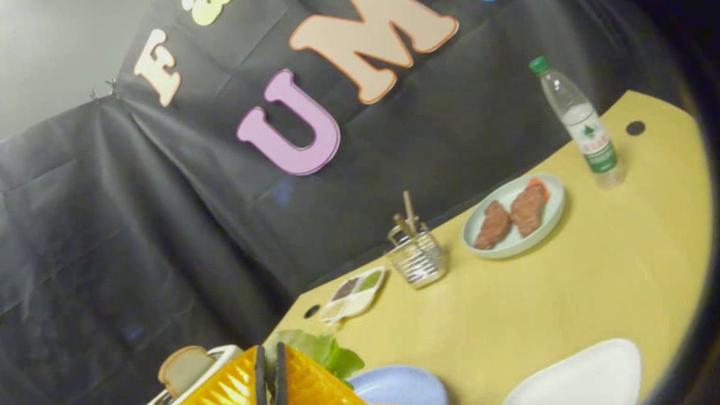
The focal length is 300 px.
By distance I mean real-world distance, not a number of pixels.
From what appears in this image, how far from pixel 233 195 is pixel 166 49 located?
0.788 meters

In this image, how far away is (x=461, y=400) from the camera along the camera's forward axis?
0.250m

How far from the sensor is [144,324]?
0.714 meters

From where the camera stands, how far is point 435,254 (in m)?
0.544

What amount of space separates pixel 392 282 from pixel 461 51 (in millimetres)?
683

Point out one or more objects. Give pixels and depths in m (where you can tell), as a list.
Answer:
- water bottle (578, 119)
- small snack box (355, 293): 0.689 m
- pale blue plate (407, 392): 0.297 m
- yellow table (537, 302)
- white toaster (169, 401)
- wire basket (418, 253)

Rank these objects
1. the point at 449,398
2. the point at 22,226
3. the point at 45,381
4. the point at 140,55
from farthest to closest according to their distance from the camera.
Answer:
the point at 140,55 → the point at 22,226 → the point at 45,381 → the point at 449,398

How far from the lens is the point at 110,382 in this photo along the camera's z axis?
512mm

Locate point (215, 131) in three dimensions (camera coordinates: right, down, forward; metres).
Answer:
(-0.529, -0.326, 1.034)

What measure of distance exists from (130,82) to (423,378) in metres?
1.649

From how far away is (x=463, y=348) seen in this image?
334mm

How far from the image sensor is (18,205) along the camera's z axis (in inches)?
21.57

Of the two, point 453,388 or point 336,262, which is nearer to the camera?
point 453,388

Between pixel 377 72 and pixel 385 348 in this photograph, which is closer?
pixel 385 348

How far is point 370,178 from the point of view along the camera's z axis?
935mm

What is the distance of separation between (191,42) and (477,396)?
134.9 centimetres

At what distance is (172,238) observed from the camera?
985 mm

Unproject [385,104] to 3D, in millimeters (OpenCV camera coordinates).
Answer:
(84, -313, 816)
